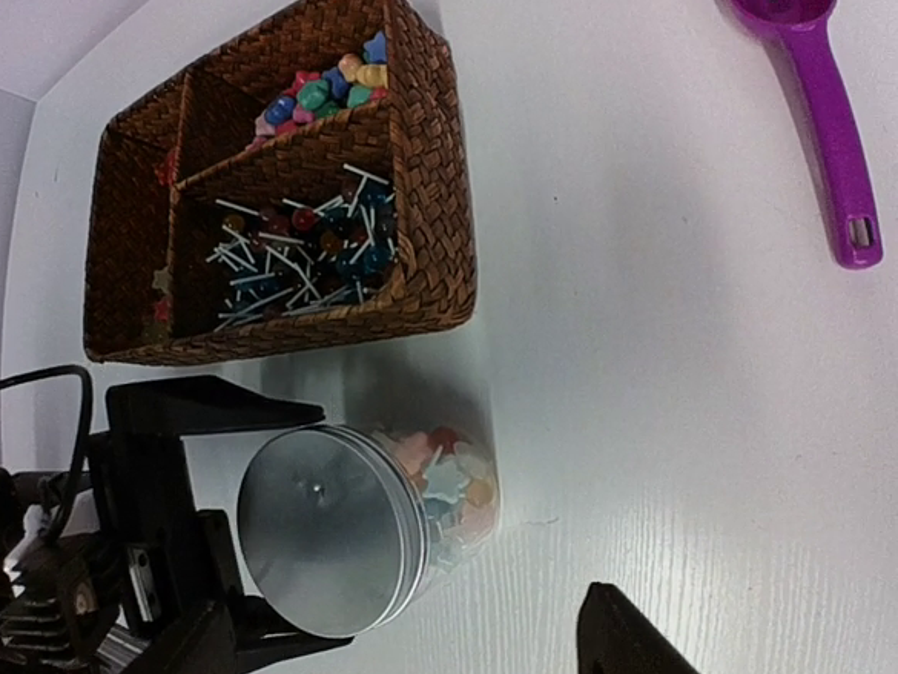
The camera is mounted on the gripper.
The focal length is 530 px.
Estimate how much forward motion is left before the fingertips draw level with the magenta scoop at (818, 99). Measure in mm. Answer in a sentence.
Along the tool axis, the magenta scoop at (818, 99) sits beyond the tool tip by 130mm.
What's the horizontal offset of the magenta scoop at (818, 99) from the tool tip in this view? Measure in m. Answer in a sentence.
For the fingers to line up with the magenta scoop at (818, 99), the hand should shift 0.186m to the right.
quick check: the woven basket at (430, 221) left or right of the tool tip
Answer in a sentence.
Relative to my fingers, the woven basket at (430, 221) is on my right.
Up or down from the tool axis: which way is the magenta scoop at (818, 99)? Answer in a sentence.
For pointing at the magenta scoop at (818, 99), the required vertical shift in the gripper's frame is up.
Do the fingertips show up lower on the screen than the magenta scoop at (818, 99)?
Yes.
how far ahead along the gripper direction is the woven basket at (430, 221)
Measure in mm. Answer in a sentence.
Only counting the approach direction, the woven basket at (430, 221) is forward of the fingertip plane by 174mm.
